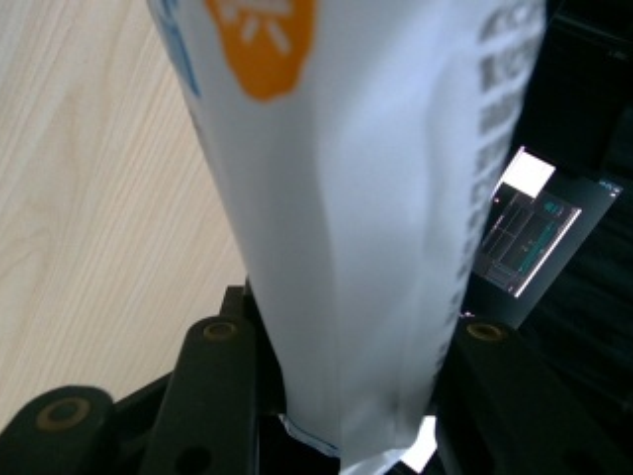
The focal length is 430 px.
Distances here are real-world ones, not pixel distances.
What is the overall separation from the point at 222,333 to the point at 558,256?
4.311 ft

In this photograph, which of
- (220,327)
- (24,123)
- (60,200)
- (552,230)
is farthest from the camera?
(552,230)

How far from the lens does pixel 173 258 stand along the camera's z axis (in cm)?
35.5

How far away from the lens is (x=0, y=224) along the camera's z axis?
0.634ft

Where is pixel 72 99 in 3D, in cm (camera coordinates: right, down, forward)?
(-11.3, -6.4, 19.2)

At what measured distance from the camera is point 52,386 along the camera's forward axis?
300 millimetres

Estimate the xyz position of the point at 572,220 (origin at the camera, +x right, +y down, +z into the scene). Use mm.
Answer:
(686, -45, 1191)

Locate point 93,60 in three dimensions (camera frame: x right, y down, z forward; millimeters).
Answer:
(-102, -82, 191)

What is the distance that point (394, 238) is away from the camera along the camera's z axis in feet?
0.176

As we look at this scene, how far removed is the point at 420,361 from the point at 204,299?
0.421 meters

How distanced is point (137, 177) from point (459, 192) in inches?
9.73

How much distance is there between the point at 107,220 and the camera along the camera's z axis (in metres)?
0.258

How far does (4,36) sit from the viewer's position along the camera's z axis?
0.153 m

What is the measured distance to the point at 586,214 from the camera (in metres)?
1.189

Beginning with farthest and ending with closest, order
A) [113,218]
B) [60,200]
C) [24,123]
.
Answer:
[113,218]
[60,200]
[24,123]

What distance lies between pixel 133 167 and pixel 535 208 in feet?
3.863

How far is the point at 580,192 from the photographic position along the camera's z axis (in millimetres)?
1185

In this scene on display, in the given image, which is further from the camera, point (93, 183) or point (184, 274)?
point (184, 274)

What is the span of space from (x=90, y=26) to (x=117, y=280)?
0.177 metres

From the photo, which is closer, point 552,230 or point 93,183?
point 93,183

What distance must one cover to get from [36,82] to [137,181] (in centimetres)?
9.4

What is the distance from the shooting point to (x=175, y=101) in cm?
25.4

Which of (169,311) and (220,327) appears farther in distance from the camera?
(169,311)
